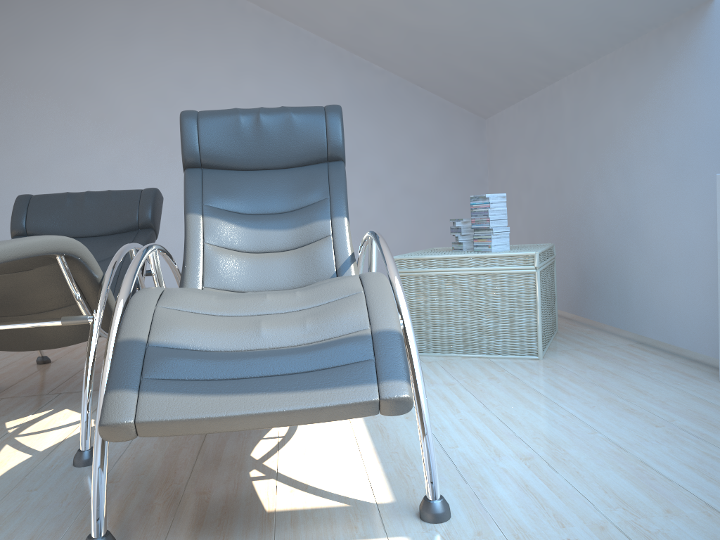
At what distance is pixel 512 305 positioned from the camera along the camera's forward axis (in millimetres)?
2977

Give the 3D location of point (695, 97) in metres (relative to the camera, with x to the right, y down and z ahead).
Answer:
(1.41, -0.73, 2.63)

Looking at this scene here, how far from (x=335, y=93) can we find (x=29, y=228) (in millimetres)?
2771

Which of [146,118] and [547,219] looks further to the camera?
[146,118]

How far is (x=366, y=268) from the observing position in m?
5.30

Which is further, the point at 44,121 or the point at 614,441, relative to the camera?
the point at 44,121

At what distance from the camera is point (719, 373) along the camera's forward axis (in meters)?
2.41

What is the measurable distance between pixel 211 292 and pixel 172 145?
3605 millimetres

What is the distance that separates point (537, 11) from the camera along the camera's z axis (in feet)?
10.5

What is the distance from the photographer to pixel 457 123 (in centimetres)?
531

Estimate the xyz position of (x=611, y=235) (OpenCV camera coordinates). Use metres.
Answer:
(1.37, -0.19, 3.39)

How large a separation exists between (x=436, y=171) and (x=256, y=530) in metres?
4.22

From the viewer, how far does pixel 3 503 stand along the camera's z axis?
1687mm

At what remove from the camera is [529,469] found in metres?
1.70

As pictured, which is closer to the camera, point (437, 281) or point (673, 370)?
point (673, 370)

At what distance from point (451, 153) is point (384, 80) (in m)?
0.84

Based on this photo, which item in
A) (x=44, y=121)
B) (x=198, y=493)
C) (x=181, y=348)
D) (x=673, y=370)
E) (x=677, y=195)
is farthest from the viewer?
(x=44, y=121)

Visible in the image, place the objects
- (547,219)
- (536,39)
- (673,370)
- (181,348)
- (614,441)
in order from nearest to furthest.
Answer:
1. (181,348)
2. (614,441)
3. (673,370)
4. (536,39)
5. (547,219)

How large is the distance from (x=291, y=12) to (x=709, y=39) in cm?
321

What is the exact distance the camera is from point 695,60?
103 inches

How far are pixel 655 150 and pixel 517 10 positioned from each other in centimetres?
103

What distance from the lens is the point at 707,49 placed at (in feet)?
8.32

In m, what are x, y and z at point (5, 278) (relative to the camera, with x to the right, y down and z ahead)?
(-1.21, 0.03, 2.13)
